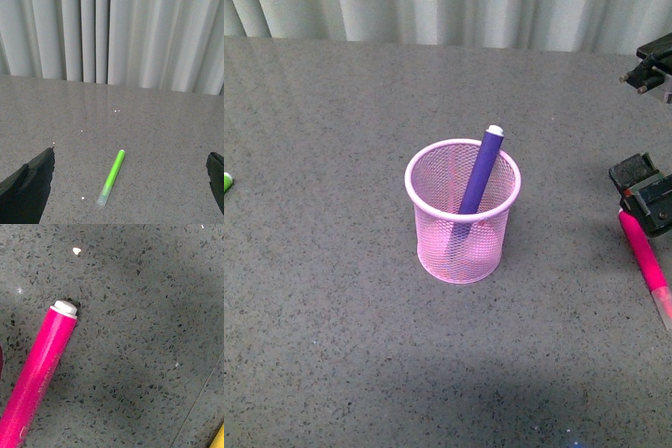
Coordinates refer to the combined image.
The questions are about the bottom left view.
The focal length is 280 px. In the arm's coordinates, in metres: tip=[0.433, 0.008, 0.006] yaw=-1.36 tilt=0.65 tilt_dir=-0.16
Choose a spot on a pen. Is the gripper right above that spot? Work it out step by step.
Pen: at (35, 386)
Going straight down, the gripper lands at: (83, 344)
Offset right in the picture: about -0.024 m
Offset up in the picture: about -0.018 m
Picture right, in the arm's axes = (cos(yaw), sin(yaw)) = (cos(-1.36), sin(-1.36)) = (0.209, -0.978)
Picture up, in the arm's axes = (-sin(yaw), cos(yaw)) = (0.978, 0.209)
Move = offset right * picture right + offset up * picture up = -0.024 * (0.209, -0.978) + (-0.018) * (0.978, 0.209) = (-0.023, 0.020) m
Target = tip + move = (0.433, 0.008) + (-0.023, 0.020) = (0.410, 0.028) m
Length of the move = sqrt((-0.023)^2 + 0.020^2) = 0.030 m
Lined up (within 0.02 m)? 0.030 >= 0.02, so no
